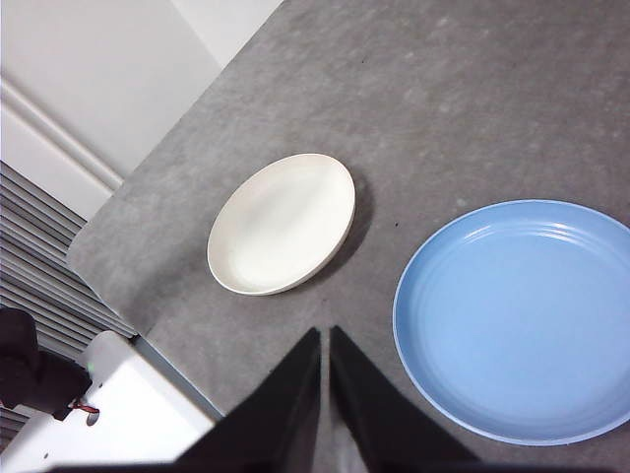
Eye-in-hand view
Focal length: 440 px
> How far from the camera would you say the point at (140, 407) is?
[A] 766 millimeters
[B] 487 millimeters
B
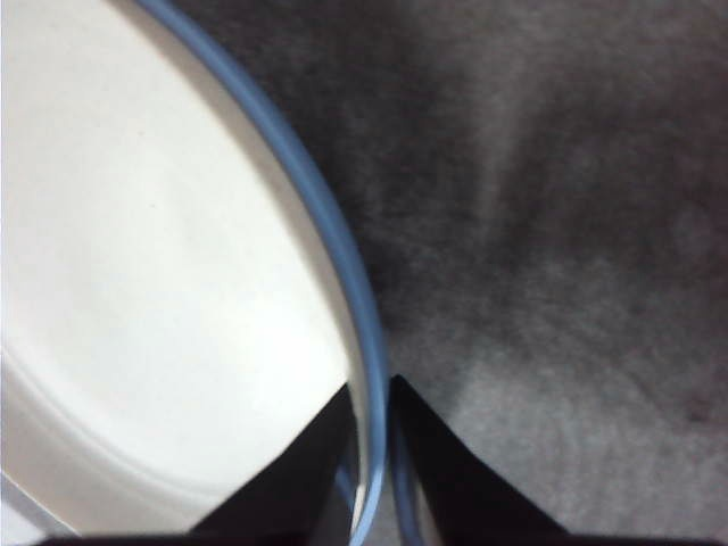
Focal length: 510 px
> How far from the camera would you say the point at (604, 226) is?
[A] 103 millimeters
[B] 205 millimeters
A
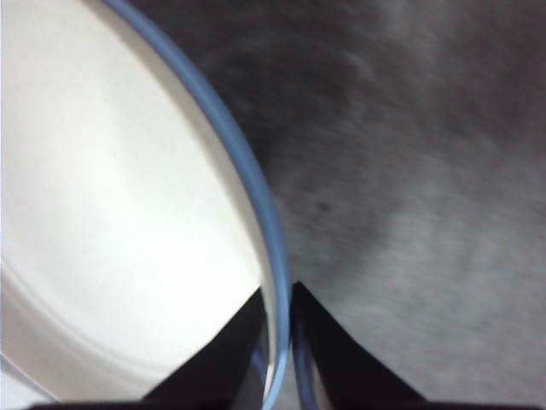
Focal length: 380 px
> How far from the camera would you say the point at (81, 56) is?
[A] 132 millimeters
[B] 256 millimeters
A
